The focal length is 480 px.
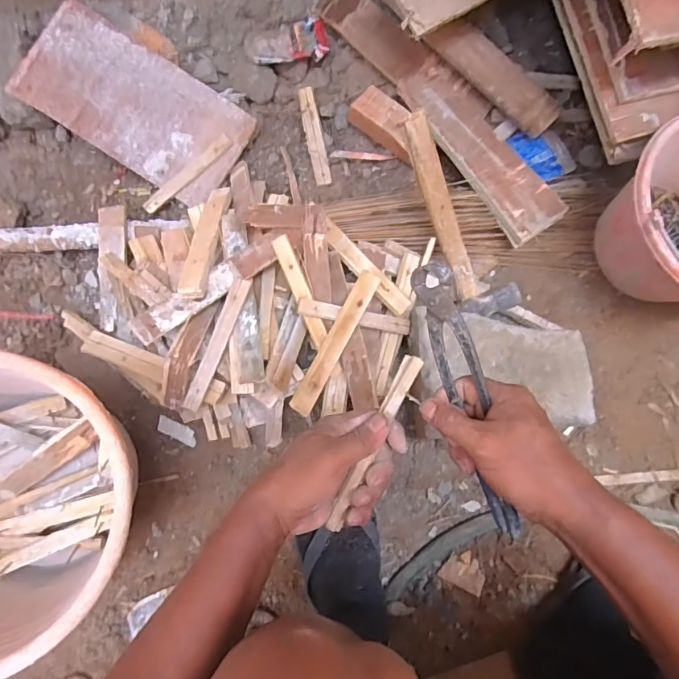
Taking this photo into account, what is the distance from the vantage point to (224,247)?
1.857 feet

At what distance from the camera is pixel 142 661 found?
1.022ft

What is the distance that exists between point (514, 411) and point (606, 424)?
1.468 feet

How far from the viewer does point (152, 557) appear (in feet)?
2.086

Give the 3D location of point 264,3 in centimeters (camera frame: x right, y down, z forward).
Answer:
(-12.0, -53.5, 76.6)

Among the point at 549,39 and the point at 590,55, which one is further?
the point at 549,39

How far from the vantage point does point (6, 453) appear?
1.981ft

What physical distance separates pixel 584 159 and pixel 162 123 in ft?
2.144

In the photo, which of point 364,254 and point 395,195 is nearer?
point 364,254

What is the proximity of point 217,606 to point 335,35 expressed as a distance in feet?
2.617

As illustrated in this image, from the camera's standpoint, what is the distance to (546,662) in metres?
0.659

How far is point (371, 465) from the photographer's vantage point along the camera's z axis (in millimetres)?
396

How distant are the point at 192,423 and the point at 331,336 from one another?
221mm

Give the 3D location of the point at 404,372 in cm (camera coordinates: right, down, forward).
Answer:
(5.3, 2.7, 39.3)

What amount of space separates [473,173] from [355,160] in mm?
181

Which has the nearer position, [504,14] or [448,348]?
[448,348]

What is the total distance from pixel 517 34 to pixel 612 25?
0.185 meters

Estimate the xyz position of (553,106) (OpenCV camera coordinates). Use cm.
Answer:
(31.4, -34.2, 70.6)

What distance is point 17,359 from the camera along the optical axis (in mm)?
429

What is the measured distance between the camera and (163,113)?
698 millimetres

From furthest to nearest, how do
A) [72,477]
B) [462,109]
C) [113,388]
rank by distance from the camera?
1. [462,109]
2. [113,388]
3. [72,477]

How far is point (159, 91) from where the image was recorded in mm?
695

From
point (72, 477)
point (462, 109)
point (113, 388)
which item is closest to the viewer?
point (72, 477)
